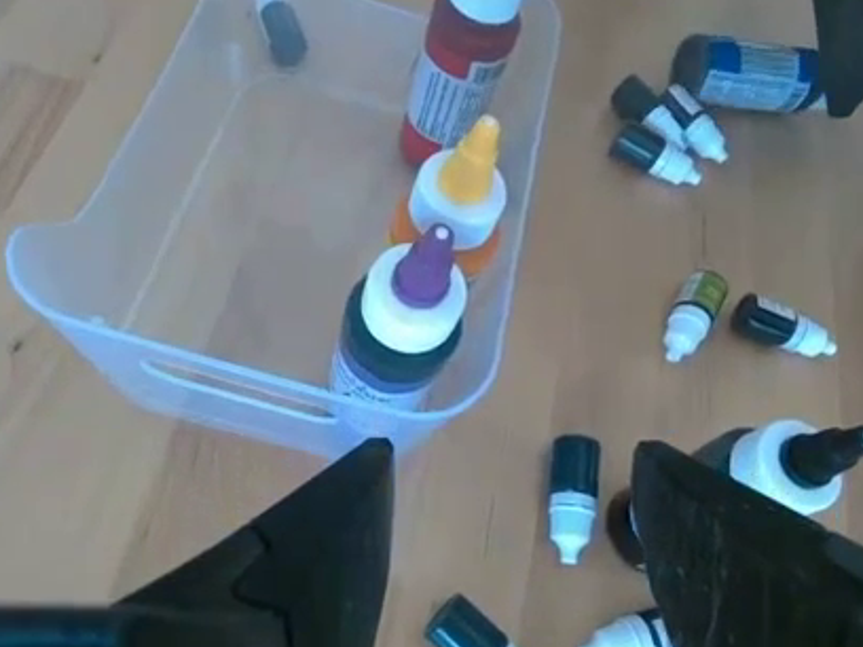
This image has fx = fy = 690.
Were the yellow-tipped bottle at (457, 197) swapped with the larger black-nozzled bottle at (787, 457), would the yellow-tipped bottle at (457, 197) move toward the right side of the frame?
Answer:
yes
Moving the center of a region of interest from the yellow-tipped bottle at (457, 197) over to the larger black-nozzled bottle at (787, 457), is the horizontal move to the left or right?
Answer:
right
